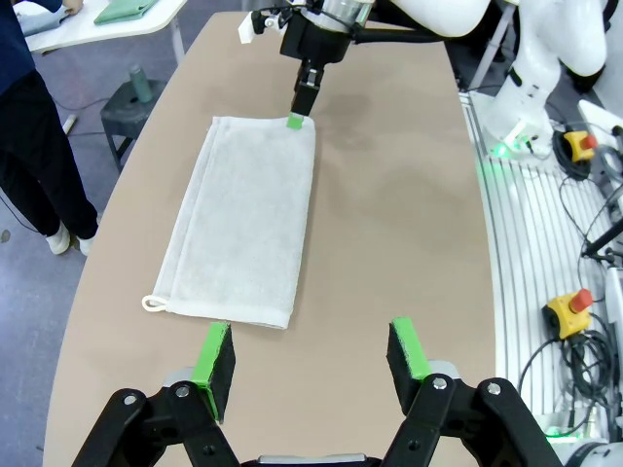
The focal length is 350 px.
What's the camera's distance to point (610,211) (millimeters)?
approximately 726 mm

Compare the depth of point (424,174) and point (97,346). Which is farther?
point (424,174)

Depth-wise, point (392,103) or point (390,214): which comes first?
point (390,214)

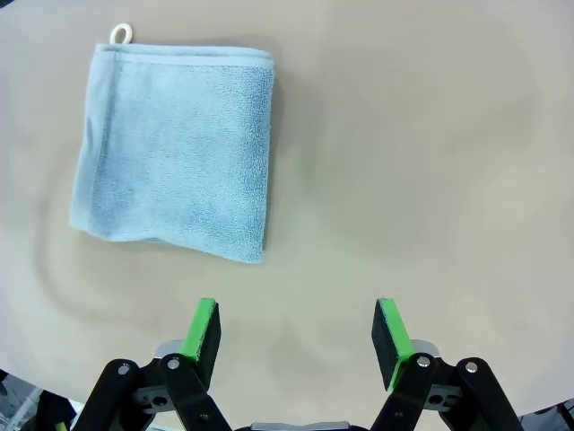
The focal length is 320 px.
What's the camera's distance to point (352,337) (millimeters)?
approximately 318 mm

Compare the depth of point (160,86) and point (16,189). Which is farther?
point (16,189)

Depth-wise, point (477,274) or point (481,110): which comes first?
point (481,110)

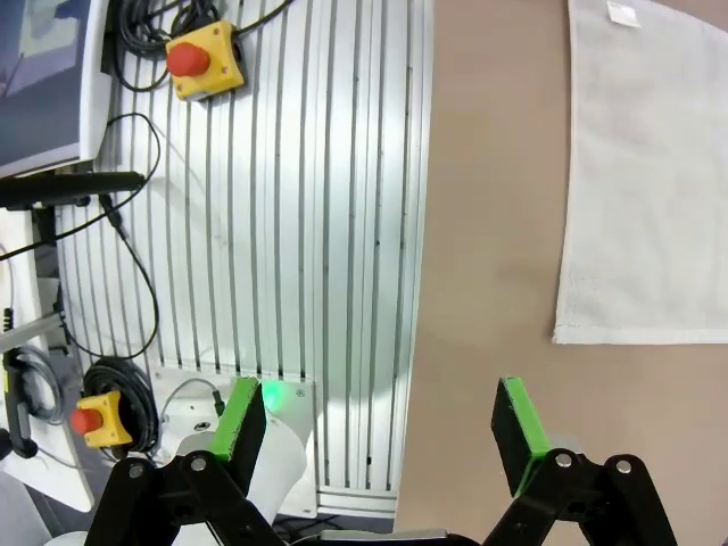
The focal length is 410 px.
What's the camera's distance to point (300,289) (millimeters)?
approximately 493 mm

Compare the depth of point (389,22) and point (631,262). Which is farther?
point (389,22)

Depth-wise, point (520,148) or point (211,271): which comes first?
point (520,148)

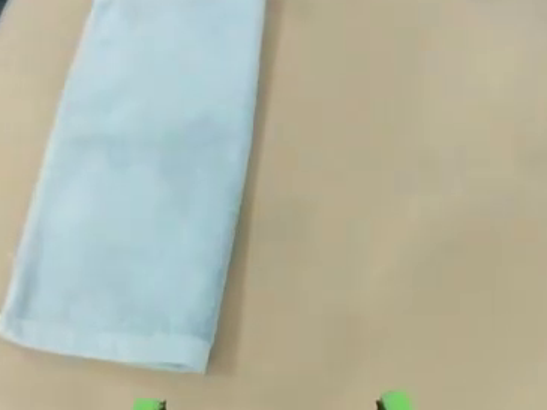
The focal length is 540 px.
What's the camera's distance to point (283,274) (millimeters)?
approximately 388 mm

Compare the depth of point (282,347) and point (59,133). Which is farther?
point (59,133)

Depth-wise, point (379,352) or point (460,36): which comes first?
point (379,352)

